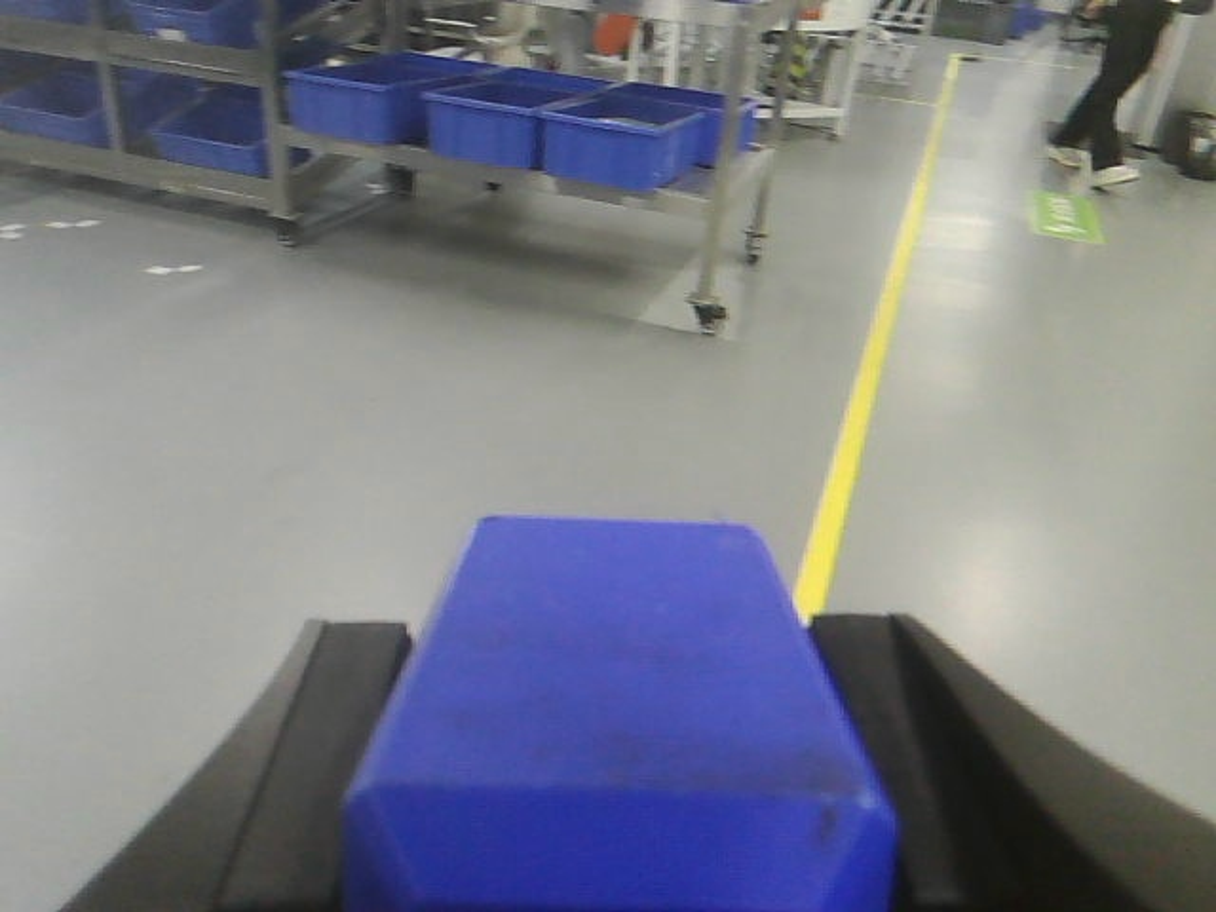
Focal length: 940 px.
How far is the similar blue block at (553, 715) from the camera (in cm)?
8.4
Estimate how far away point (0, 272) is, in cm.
268.5
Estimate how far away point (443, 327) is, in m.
2.57
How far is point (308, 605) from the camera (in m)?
1.59
